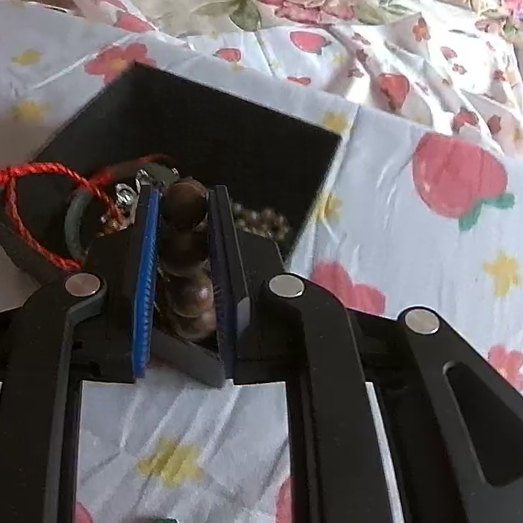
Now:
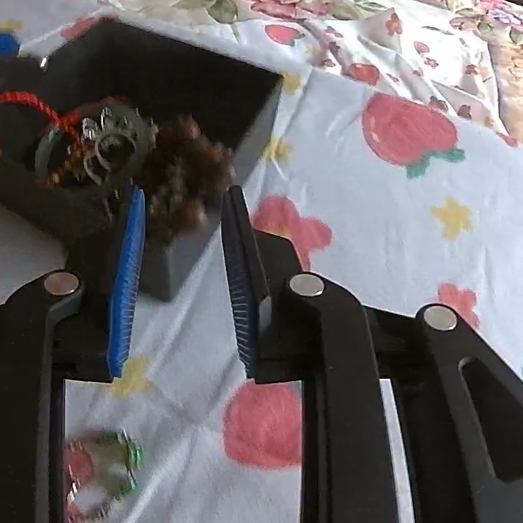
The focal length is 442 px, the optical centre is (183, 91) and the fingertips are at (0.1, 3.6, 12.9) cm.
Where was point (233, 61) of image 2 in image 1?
[281, 115]
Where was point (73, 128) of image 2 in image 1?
[105, 192]
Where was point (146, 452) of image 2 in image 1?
out of view
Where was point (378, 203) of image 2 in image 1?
[430, 262]
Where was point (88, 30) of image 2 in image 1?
[119, 76]
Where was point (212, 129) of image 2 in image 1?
[258, 187]
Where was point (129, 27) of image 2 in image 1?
[166, 74]
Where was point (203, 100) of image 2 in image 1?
[248, 156]
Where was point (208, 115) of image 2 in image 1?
[254, 171]
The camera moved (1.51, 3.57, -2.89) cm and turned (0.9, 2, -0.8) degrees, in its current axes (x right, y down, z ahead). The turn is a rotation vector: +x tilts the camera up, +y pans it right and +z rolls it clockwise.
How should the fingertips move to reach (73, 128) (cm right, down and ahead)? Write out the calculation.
Same point in image 1: (105, 192)
Lens distortion: small
With the camera's turn undone = (105, 192) rotated by (-0.9, -2, 0.8) degrees = (87, 199)
Shift in y = 199 - 128 = 71 px
Pixels from centre = 199 - 91 = 108 px
Depth = (focal length * move down - pixels from centre * move ahead) / shift = (442 * 3.57 - 108 * (-2.89)) / 71 = (1577.94 - (-312.12)) / 71 = 1890.06 / 71 = 26.6 cm
Right of the camera: about -6.8 cm
Down from the camera: about 2.3 cm
From the fingertips = (right, down, depth) - fingertips = (-6.8, 2.3, 26.6) - (0.1, 3.6, 12.9) = (-6.9, -1.3, 13.7) cm
Is that point where the fingertips would close? no
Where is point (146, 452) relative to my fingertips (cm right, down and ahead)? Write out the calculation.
Same point in image 1: out of view, so can't triangulate
Depth by eye: about 13.7 cm
Right of the camera: about -1.5 cm
Down from the camera: about 15.0 cm
From the fingertips = (right, down, depth) - fingertips = (-1.5, 15.0, 13.7) - (0.1, 3.6, 12.9) = (-1.6, 11.4, 0.8) cm
Is that point where the fingertips would close? no
